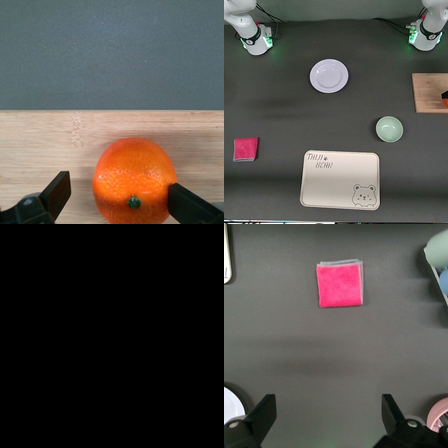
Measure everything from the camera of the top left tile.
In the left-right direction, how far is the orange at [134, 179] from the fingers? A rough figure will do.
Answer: right: 1 cm
